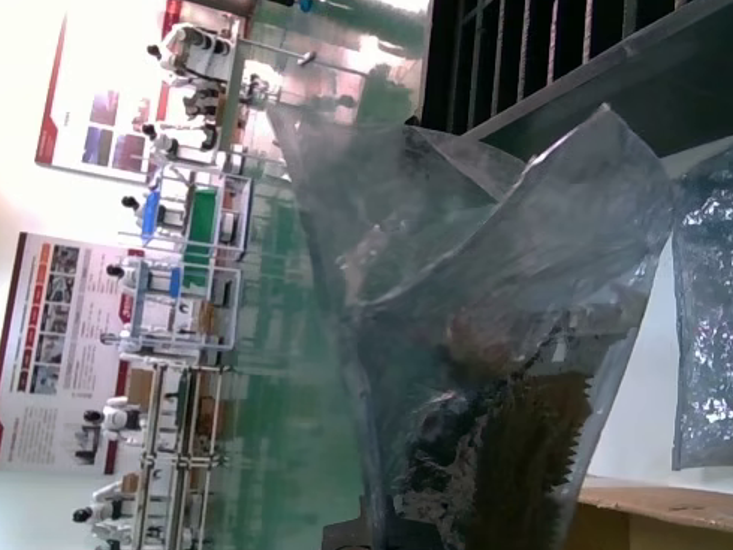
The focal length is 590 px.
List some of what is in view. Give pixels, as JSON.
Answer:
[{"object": "graphics card", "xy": [525, 446]}]

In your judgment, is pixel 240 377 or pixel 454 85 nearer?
pixel 454 85

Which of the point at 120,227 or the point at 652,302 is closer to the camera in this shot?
the point at 652,302

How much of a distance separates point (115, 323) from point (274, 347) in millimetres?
2327

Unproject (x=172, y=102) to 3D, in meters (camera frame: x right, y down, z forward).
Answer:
(-2.095, -1.865, 6.366)

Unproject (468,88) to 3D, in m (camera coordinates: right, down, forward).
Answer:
(0.101, -0.183, 0.587)

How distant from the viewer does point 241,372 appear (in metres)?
5.744

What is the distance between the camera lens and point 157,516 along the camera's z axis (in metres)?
5.828

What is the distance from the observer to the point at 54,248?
6.028 m

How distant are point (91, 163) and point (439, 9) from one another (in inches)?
249.63

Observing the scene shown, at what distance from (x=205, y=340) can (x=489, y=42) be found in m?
5.778

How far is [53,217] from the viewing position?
6069mm

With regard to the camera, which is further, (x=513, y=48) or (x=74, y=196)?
(x=74, y=196)

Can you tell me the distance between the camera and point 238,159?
6327mm

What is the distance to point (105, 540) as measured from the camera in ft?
19.028

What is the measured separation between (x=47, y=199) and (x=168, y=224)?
134.9 cm

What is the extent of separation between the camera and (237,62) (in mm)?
4474

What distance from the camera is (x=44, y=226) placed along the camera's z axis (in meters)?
6.047
